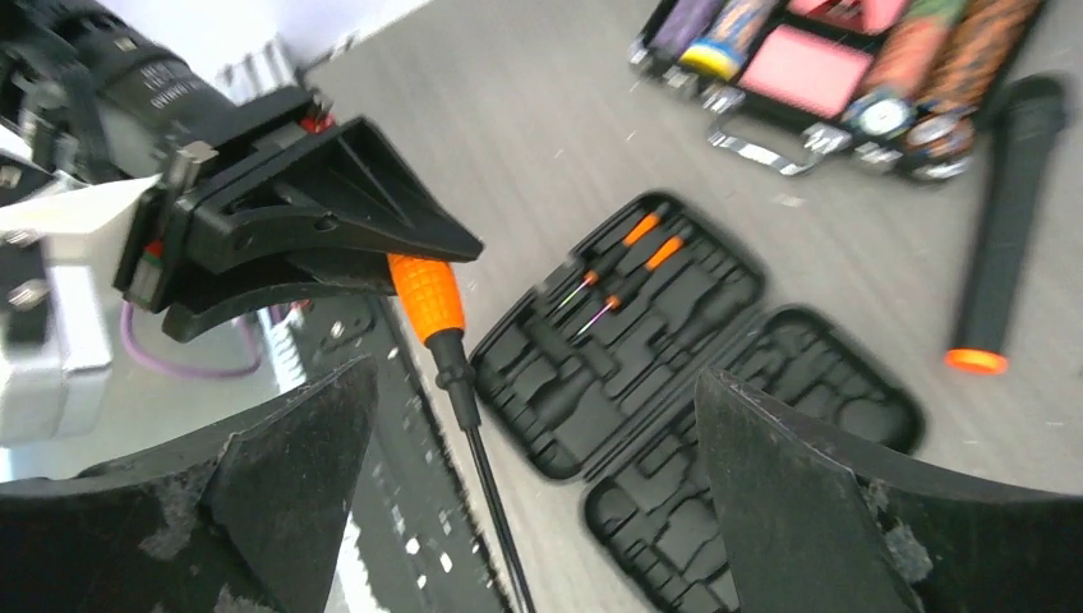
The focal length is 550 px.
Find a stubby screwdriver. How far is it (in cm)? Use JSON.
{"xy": [607, 262], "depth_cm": 48.6}
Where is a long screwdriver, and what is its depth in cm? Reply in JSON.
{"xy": [634, 284], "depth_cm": 47.7}
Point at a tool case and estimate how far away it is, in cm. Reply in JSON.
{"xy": [588, 395], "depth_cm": 47.2}
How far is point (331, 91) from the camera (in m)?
0.647
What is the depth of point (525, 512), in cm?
47.3
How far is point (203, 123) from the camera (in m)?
0.189
